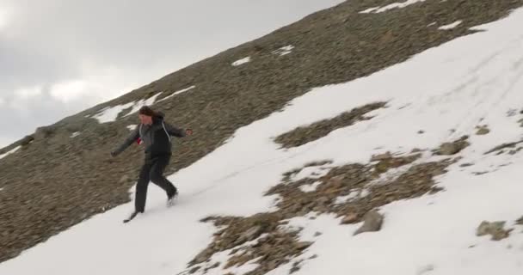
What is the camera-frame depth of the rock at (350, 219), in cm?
827.0
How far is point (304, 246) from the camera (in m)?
7.89
